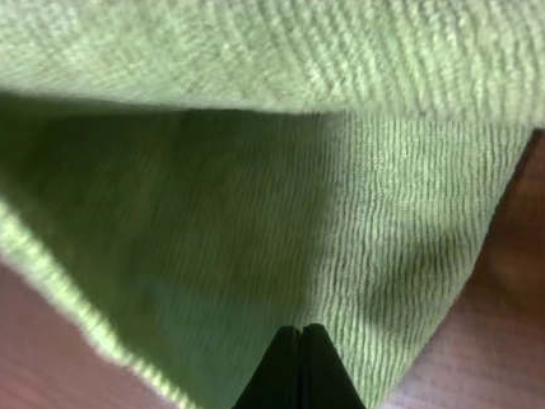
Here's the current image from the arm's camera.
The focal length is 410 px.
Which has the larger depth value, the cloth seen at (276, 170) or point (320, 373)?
That would be the cloth seen at (276, 170).
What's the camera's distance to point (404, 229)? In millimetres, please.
124 millimetres, roughly.
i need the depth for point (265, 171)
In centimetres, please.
Approximately 14.2 centimetres.
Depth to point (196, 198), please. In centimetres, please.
Somewhere near 15.0 centimetres.
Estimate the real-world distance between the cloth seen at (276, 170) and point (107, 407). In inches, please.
Estimated: 5.4 inches.
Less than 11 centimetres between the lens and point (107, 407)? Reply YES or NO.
NO.
